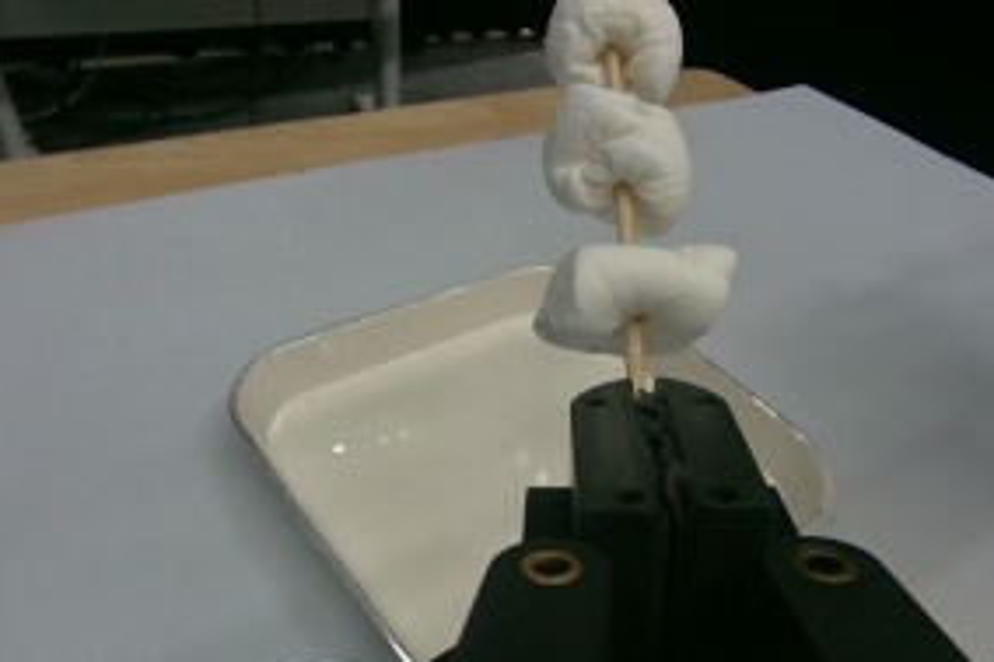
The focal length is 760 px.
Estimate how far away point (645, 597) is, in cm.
7.8
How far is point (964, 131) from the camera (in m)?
0.87
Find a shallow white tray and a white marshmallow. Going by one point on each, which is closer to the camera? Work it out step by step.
Shallow white tray: pixel (404, 411), depth ≈ 26.0 cm
White marshmallow: pixel (614, 138), depth ≈ 11.4 cm
Compare the depths: 11.4 < 26.0
Closer to the camera: white marshmallow
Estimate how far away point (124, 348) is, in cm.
26.4
